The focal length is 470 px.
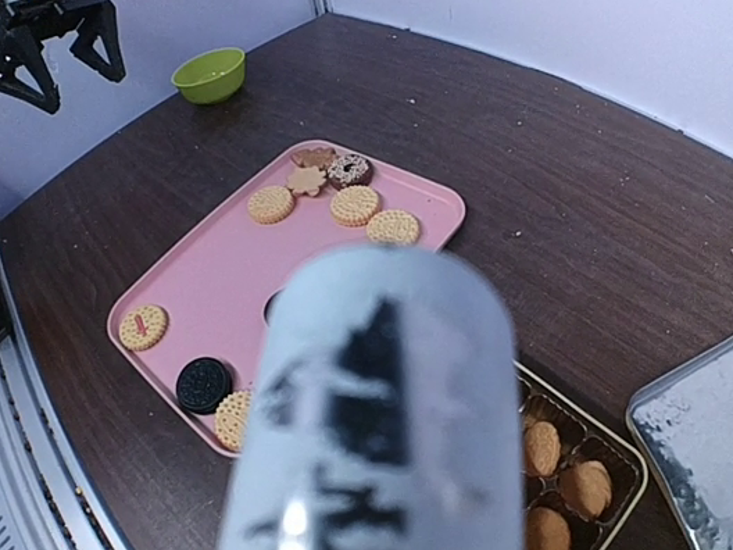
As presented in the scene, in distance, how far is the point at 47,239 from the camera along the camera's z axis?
510 mm

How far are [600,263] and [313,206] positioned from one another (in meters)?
0.277

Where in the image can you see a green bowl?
(208,74)

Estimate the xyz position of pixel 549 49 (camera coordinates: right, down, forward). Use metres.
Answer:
(0.254, -0.317, 0.575)

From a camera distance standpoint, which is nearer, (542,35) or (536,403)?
(536,403)

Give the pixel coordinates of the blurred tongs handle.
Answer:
(372, 434)

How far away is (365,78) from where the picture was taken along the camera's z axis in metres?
0.621

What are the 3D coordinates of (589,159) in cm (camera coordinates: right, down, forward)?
(24.2, -12.7, 46.3)

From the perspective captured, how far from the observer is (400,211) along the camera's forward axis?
0.433m

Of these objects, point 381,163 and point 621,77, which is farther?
point 621,77

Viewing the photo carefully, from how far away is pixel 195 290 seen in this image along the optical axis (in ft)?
1.366

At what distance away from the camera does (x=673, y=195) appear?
1.365 ft

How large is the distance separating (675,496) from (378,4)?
0.831m

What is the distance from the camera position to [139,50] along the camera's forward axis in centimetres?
65.1

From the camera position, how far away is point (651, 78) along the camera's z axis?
48.6cm

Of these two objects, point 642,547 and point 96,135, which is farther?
point 96,135

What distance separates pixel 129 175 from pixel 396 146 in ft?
1.144

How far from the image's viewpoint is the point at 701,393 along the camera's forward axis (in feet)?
0.941

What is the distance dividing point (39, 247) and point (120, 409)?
0.296 metres
